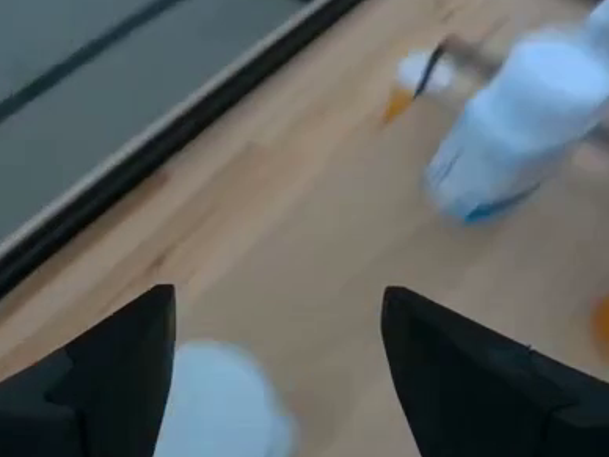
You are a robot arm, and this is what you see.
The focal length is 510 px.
In terms of distance from the camera, does point (481, 270) exceed point (74, 27)? (Y/N) -> N
Work out whether point (515, 32) or point (309, 316) is the more distant one. -> point (515, 32)
What is the distance between the camera and point (165, 121)? -> 44.6 centimetres
